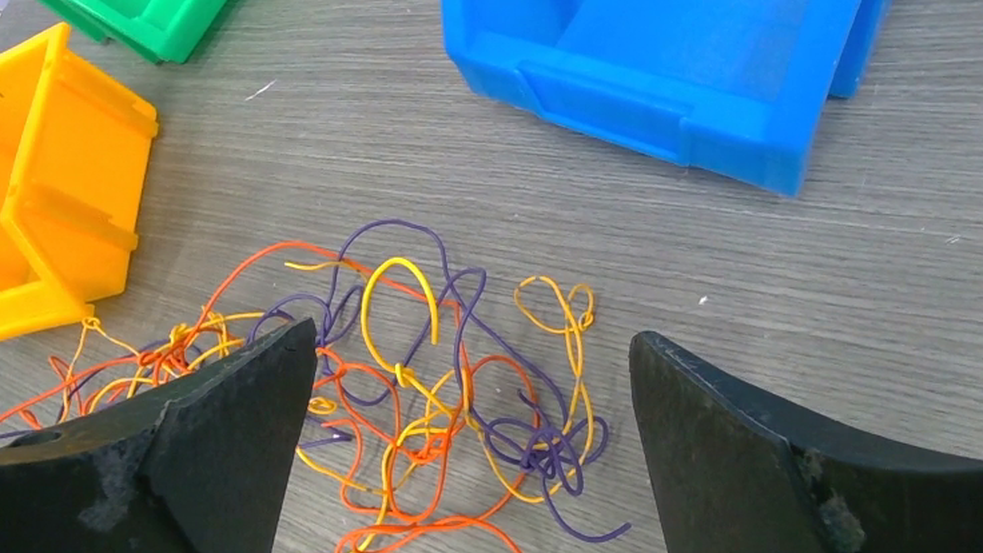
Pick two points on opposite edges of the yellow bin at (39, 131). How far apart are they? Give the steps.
Real span ≈ 18.4 cm
Edge pixels: (34, 38), (34, 330)
Apparent span = 330 − 38 = 292 px
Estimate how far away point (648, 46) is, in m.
0.277
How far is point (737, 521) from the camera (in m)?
0.088
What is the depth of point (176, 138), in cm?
40.0
